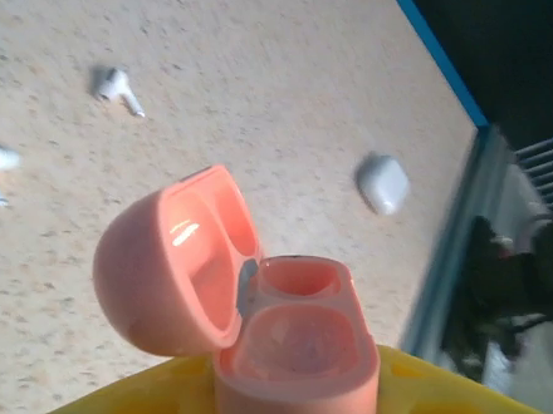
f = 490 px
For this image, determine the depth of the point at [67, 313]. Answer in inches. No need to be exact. ~10 in
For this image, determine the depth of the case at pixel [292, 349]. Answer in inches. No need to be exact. ~3 in
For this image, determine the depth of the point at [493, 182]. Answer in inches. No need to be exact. ~26 in
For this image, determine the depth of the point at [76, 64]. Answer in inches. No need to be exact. ~11 in
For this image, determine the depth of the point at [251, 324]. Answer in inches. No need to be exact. ~3 in
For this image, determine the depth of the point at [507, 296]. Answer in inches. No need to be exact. ~19 in
